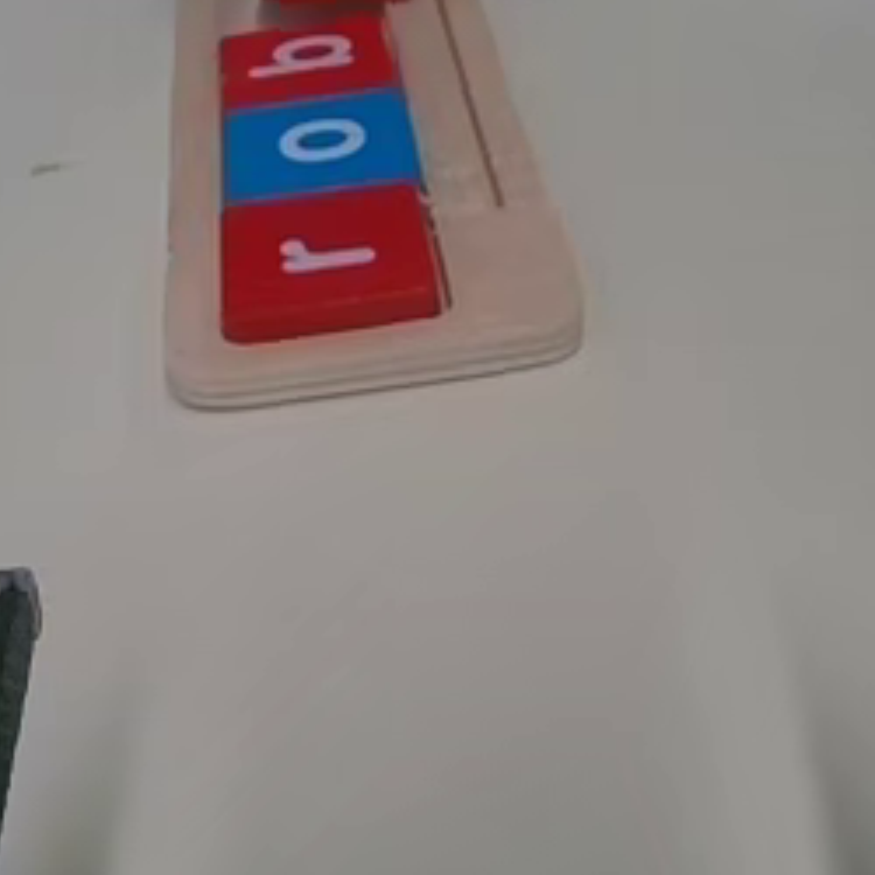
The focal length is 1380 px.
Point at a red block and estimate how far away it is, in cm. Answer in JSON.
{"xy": [334, 260], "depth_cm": 21.5}
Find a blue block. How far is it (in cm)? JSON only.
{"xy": [295, 148], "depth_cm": 23.8}
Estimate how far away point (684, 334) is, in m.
0.206
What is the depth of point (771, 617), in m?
0.167
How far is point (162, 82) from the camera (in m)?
0.271
